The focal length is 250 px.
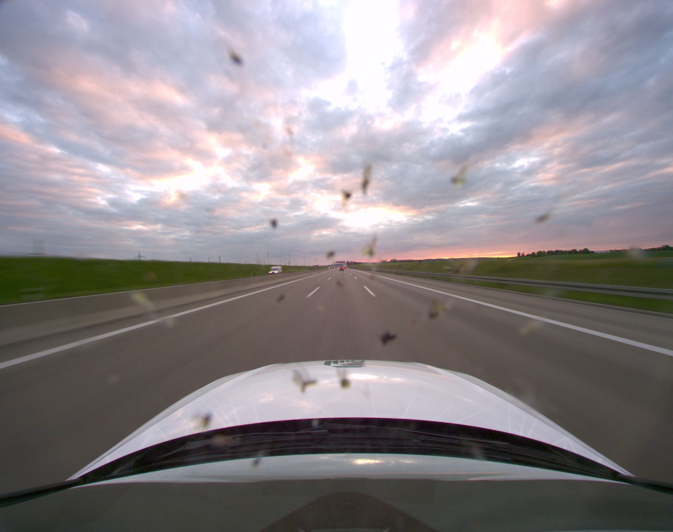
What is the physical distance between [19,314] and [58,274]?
31596 mm

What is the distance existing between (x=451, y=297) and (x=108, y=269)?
4171 centimetres

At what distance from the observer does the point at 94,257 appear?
33260mm

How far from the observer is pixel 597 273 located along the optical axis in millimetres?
11957

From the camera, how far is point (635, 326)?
586cm

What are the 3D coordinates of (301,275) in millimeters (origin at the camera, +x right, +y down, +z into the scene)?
(-6269, 1778, 40098)

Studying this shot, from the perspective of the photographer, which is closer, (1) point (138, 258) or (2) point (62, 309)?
(2) point (62, 309)

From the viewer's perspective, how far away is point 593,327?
587 cm

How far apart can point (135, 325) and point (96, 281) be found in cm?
3240

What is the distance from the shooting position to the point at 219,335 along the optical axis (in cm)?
571

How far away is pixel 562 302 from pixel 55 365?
1432 centimetres

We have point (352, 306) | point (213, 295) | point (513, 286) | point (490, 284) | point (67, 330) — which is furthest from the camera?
point (490, 284)

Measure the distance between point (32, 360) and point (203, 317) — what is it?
3.64 meters

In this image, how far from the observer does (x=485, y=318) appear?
280 inches

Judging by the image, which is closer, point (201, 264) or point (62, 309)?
point (62, 309)

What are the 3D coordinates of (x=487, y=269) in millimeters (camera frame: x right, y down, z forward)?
(12066, 406, 20741)

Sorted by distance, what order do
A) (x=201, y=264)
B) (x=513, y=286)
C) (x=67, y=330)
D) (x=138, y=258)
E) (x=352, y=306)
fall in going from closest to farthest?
(x=67, y=330) → (x=352, y=306) → (x=513, y=286) → (x=138, y=258) → (x=201, y=264)

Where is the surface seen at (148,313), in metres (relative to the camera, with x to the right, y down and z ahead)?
(-6.55, 1.63, 8.57)

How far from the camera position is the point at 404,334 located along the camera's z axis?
554 cm

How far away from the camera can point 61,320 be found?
19.9 ft

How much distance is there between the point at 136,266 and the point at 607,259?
5141 centimetres

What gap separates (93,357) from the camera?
4327 mm

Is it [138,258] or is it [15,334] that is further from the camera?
[138,258]
